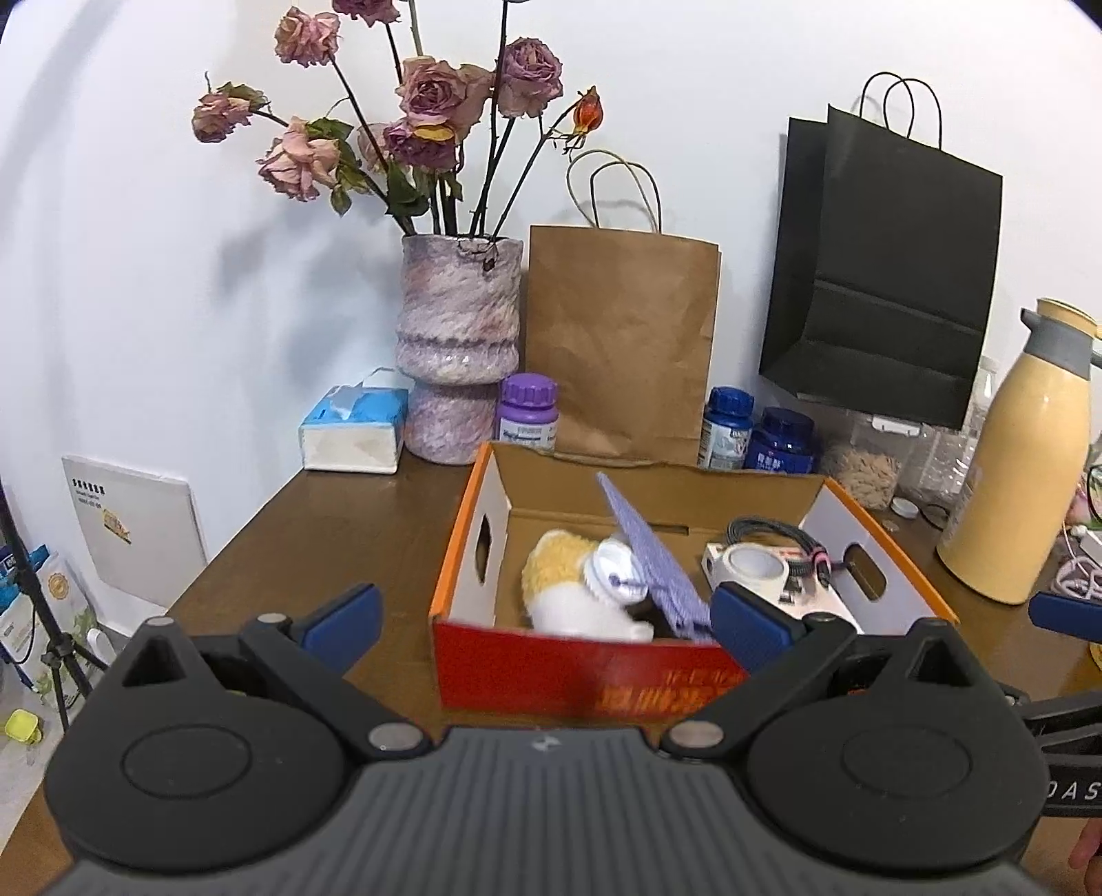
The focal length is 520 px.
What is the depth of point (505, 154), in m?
0.508
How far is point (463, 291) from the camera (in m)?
0.458
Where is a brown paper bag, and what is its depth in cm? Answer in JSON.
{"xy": [621, 306], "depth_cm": 50.6}
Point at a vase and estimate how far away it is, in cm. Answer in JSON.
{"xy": [461, 287], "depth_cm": 45.6}
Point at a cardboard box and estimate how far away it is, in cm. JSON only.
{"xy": [495, 664], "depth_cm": 23.7}
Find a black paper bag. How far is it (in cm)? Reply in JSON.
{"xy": [889, 225], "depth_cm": 41.2}
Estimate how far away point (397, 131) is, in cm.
32.8
